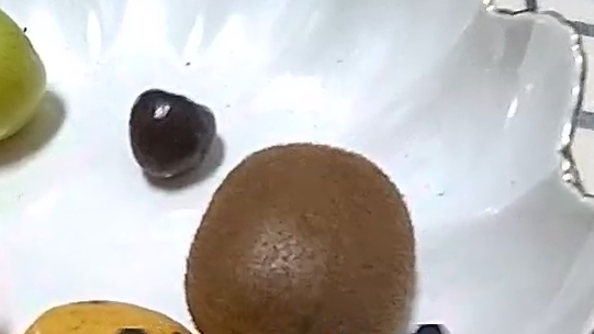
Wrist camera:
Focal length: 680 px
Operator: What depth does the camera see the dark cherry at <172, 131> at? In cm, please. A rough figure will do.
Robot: 21 cm.
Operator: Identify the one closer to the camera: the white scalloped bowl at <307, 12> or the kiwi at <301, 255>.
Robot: The kiwi.
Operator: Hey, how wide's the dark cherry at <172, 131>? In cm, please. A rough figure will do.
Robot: 3 cm.
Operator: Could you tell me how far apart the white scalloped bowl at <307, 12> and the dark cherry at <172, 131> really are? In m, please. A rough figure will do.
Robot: 0.07 m.
